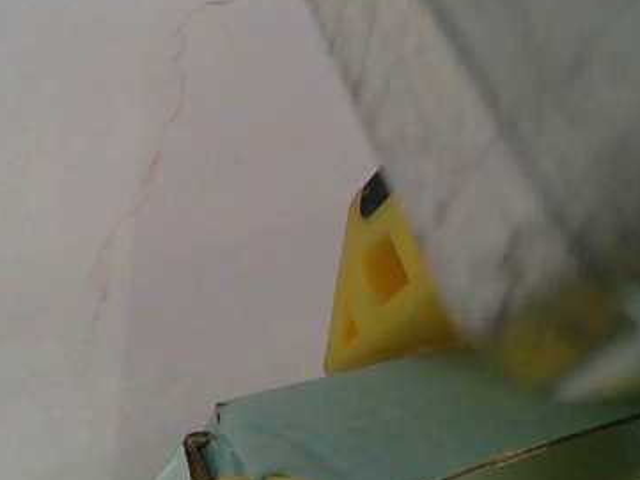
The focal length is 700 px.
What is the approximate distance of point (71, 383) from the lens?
0.746 ft

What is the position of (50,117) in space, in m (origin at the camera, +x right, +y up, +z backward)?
(-0.108, 0.049, -0.271)

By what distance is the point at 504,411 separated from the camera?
0.360 ft

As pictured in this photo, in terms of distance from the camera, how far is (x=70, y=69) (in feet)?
0.94

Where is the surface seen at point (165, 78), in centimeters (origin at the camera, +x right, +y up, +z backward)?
(-6.8, 7.0, -30.1)

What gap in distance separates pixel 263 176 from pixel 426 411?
19.8cm

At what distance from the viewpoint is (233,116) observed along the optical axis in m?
0.30

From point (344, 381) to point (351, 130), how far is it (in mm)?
223

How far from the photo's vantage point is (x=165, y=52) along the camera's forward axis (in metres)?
0.31

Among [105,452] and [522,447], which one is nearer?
[522,447]

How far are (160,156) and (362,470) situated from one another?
8.26 inches

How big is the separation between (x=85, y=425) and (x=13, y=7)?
184 mm

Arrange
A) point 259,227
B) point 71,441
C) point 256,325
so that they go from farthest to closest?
point 259,227 → point 256,325 → point 71,441

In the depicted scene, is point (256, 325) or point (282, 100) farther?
point (282, 100)

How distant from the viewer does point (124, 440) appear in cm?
22.5

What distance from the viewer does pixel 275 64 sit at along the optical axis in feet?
1.07

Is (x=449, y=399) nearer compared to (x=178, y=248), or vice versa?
(x=449, y=399)

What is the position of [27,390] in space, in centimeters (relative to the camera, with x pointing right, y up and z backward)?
(-9.7, -5.0, -22.1)

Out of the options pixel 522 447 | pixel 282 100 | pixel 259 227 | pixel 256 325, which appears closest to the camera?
pixel 522 447

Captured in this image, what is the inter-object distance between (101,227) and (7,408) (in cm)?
7.5

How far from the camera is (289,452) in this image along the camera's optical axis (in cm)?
9.8

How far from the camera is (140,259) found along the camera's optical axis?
0.845 ft

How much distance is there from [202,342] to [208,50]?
5.53 inches
